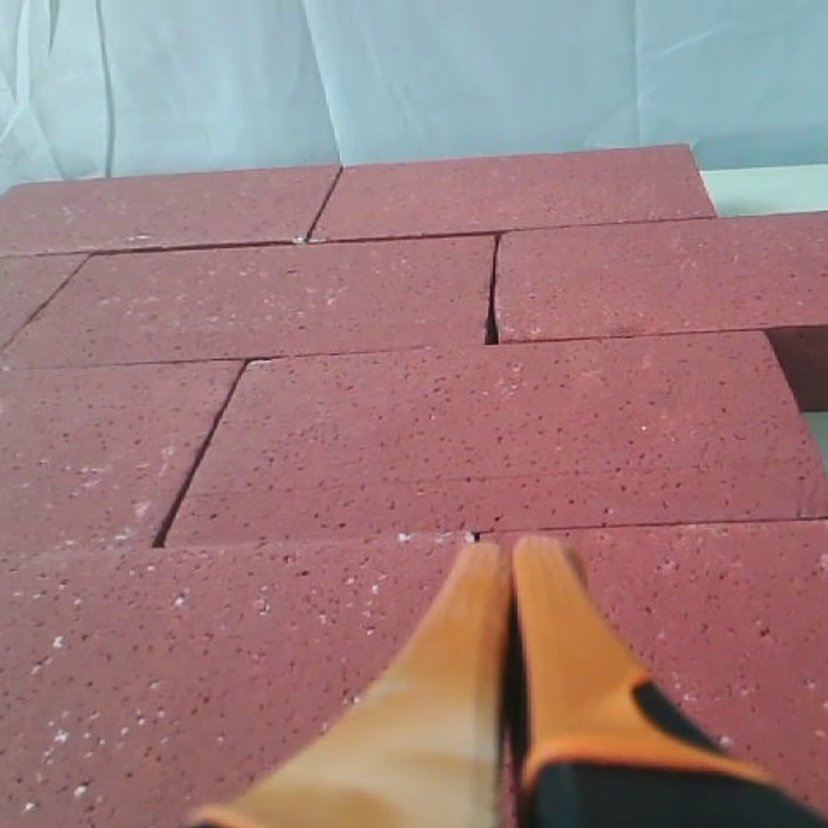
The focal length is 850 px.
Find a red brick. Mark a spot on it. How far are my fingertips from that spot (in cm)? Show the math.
Where the fingertips would meet: at (515, 603), depth: about 12.0 cm
Red brick: at (663, 430), depth: about 33.1 cm
Ahead = object depth - fingertip depth = 33.1 - 12.0 = 21.1 cm
Right of the fingertips: about 5.6 cm
Down from the fingertips: about -1.1 cm
Straight-line distance = sqrt(ahead^2 + right^2 + down^2) = sqrt(21.1^2 + 5.6^2 + (-1.1)^2) = 21.9 cm
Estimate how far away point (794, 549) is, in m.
0.278
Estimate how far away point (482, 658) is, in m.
0.085
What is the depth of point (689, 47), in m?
0.639
